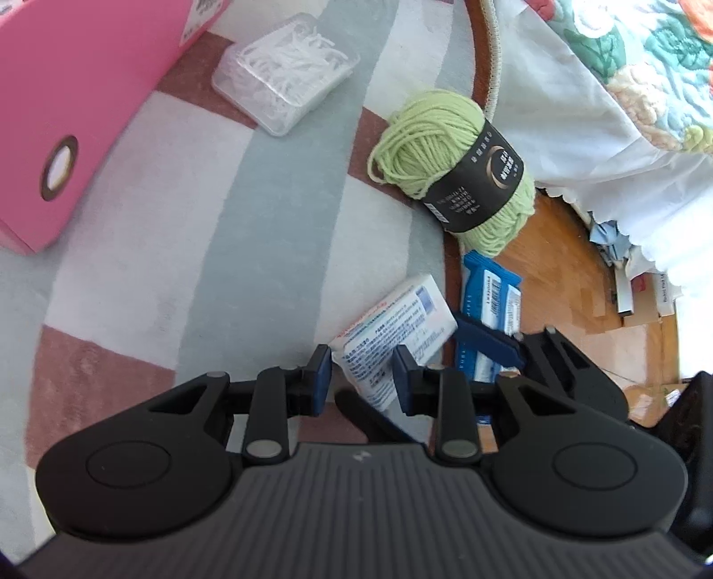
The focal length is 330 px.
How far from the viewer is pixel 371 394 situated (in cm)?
15.2

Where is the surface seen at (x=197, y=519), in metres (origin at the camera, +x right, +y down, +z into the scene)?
(-0.027, 0.041, 0.039)

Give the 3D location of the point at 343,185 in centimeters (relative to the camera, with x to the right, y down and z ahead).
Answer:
(-1.0, -5.5, 20.3)

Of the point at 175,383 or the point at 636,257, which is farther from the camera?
the point at 636,257

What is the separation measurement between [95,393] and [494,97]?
12.68 inches

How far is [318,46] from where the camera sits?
0.183 m

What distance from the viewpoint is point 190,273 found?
14.1 cm

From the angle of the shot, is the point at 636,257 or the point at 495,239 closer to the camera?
the point at 495,239

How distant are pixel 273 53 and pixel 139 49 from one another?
8.9 cm

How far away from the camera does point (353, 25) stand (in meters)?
0.227

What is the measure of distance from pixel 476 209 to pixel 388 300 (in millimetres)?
83

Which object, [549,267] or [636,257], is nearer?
[549,267]

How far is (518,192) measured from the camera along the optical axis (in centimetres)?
19.6

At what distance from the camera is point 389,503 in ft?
0.151

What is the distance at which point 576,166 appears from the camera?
10.78 inches

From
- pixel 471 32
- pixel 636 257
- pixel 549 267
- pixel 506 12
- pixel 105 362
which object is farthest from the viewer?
pixel 636 257

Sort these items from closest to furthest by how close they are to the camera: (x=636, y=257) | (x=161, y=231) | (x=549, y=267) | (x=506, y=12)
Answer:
(x=161, y=231) < (x=506, y=12) < (x=549, y=267) < (x=636, y=257)

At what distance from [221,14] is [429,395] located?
0.875 ft

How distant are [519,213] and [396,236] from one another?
86 mm

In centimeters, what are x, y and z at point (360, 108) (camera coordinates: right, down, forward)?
(0.1, -12.5, 22.9)

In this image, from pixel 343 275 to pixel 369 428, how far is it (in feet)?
0.284

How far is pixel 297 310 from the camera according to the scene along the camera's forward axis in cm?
16.8

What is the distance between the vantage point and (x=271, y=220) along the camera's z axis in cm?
17.1
